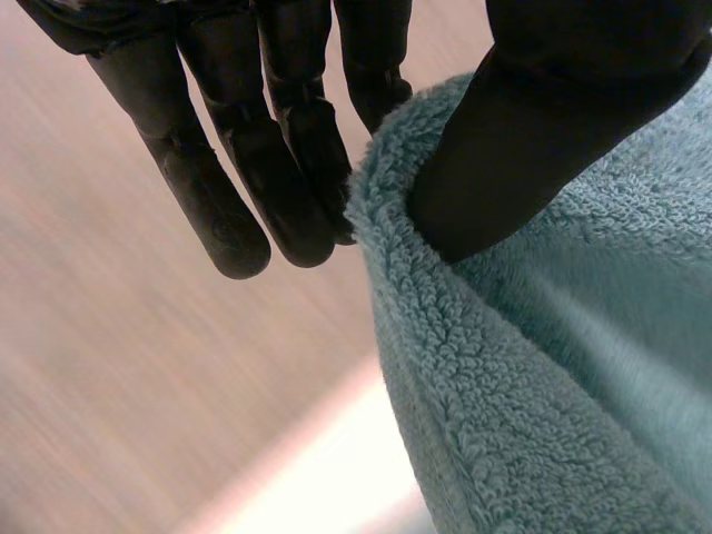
The range from the camera to pixel (347, 319) is 25.4 inches.
Pixel (171, 434) sits 22.5 inches from the camera.
The depth of pixel (30, 144) is 20.2 inches.
Pixel (70, 503) sits 21.0 inches from the camera.
The camera sees pixel (6, 346) at a depth of 20.1 inches.
